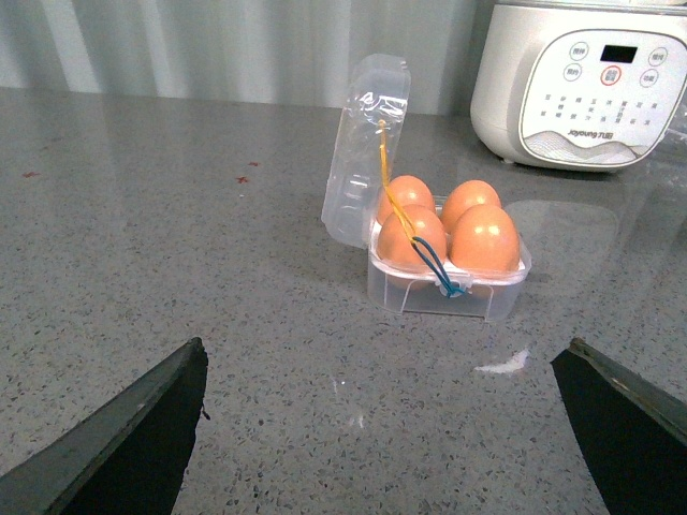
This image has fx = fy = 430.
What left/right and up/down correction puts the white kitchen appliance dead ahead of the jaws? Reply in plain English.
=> The sideways and vertical offset from the gripper's axis to the white kitchen appliance is 0.231 metres to the right and 0.012 metres up.
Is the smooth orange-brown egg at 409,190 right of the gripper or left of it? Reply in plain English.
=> To line up with the smooth orange-brown egg at 409,190, the gripper must shift right.
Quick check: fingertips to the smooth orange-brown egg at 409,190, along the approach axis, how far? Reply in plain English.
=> The gripper's remaining advance to be level with the smooth orange-brown egg at 409,190 is 0.193 metres.
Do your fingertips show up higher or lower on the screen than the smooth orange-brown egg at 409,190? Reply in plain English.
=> In the shot, the fingertips appear lower than the smooth orange-brown egg at 409,190.
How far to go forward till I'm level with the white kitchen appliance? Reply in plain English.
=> The approach-axis offset between the TCP and the white kitchen appliance is 0.380 metres.
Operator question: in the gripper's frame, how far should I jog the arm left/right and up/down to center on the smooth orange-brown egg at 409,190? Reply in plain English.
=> Aligning the claw with the smooth orange-brown egg at 409,190 in the end effector's frame takes 0.036 metres to the right and 0.030 metres down.
